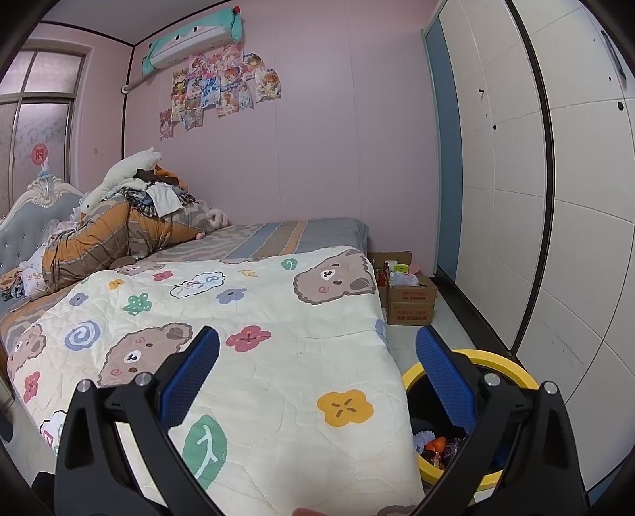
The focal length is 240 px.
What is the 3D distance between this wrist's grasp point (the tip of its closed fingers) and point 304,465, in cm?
18.0

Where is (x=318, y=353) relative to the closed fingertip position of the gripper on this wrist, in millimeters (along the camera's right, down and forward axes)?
(-2, 112, 232)

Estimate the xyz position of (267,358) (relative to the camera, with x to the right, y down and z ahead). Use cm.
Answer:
(-7.9, 15.4, 34.5)

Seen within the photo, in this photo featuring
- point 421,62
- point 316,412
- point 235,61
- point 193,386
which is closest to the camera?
point 193,386

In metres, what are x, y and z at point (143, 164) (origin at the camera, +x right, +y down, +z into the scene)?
(-1.251, -0.667, 1.313)

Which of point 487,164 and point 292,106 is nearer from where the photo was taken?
point 487,164

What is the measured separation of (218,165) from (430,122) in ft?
5.551

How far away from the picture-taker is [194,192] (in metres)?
1.861

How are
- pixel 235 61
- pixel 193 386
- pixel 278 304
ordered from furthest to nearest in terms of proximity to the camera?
pixel 235 61 → pixel 278 304 → pixel 193 386

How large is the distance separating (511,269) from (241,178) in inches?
73.34

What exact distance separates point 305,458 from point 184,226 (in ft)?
5.028

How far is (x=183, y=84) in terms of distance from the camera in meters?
1.553

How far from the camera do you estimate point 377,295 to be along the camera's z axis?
1.619 feet

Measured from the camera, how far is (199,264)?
32.27 inches

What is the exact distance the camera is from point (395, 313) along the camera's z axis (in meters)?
1.376

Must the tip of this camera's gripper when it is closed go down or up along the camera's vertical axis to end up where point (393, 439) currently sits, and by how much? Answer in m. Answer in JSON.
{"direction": "down", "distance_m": 0.161}

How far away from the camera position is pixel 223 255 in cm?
110.9

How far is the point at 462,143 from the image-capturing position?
1140mm

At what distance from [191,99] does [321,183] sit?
1.440 metres

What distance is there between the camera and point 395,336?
1.288 metres

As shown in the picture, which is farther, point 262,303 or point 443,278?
point 443,278

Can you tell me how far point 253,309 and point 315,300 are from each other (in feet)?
0.436

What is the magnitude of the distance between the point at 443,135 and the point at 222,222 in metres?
1.778

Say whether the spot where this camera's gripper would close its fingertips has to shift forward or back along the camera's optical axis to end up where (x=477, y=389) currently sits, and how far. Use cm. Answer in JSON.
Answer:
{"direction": "back", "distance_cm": 6.8}

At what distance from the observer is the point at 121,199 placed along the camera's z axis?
1.065 meters

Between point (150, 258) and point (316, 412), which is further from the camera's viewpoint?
point (150, 258)

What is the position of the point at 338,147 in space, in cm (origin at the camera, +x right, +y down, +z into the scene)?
(14.3, -79.5, 163.4)
